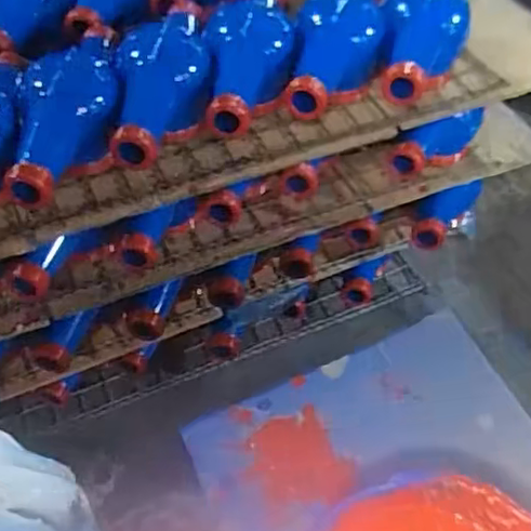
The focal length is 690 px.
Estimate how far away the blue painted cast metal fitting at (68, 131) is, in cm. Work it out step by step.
Endpoints: (67, 48), (42, 201)
True size ≈ 14.2 cm
Size in the image = √((67 - 42)² + (201 - 48)²) = 155 px
Distance from the camera = focal length × true size / size in the image = 690 × 14.2 / 155 = 63.2 cm
